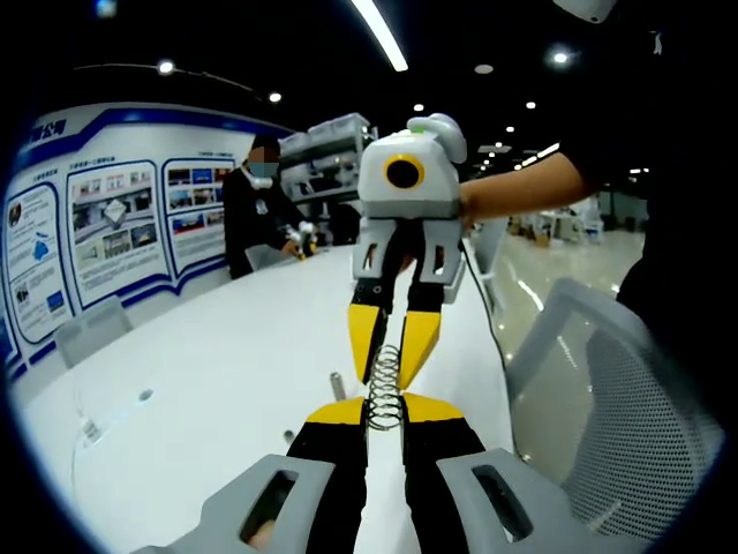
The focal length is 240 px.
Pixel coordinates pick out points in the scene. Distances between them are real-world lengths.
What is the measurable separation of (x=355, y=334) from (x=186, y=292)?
235.2 centimetres

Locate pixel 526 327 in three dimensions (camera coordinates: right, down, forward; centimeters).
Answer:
(128.6, 38.1, 179.0)

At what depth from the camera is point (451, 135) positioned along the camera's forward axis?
0.496 ft

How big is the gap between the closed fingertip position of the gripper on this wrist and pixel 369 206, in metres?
0.138

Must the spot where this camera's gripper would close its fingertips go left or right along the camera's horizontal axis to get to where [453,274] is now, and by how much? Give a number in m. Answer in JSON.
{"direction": "right", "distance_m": 0.047}

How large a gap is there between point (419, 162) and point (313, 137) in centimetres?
259.0

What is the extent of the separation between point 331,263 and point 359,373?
112.2 centimetres

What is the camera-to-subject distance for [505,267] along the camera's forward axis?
3.378m

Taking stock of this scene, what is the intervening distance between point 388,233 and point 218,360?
1.502 ft

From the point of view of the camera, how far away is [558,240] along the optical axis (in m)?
4.354

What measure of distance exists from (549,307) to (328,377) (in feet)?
1.131

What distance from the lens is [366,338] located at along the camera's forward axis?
142 mm

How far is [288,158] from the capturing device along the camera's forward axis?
2.471 m

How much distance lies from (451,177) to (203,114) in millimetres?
2914

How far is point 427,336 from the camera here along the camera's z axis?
0.134 metres

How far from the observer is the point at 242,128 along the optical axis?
86.06 inches

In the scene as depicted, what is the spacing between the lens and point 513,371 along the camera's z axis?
0.306m

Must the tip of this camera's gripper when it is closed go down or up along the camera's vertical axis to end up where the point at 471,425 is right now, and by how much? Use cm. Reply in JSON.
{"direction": "down", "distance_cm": 10.9}

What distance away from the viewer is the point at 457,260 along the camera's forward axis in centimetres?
16.1

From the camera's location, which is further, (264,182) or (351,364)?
(264,182)

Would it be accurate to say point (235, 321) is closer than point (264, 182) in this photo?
Yes

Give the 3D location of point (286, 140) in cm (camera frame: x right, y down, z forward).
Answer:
(-101.8, -161.5, 230.1)

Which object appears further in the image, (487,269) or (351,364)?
(487,269)

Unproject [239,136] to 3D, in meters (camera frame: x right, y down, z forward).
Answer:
(-1.611, -1.715, 2.166)

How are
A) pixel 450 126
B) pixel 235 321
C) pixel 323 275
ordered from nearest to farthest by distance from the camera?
pixel 450 126
pixel 235 321
pixel 323 275

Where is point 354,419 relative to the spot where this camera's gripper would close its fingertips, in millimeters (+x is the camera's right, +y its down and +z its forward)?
(-12, -7, -33)

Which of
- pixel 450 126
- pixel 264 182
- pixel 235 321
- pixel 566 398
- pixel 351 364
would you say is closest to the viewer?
pixel 450 126
